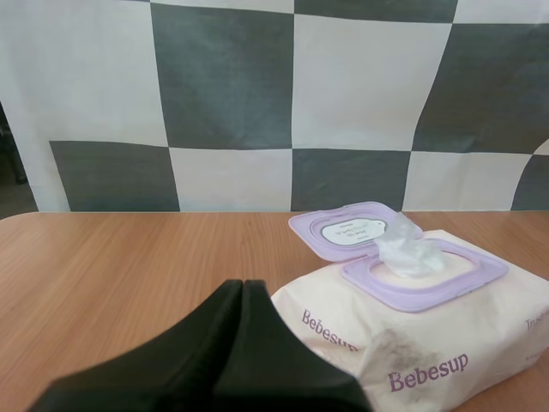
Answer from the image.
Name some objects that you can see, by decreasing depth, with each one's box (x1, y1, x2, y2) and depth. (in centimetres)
- checkered cloth: [0, 0, 549, 210], 38.8 cm
- white wet wipes pack: [272, 231, 549, 412], 19.1 cm

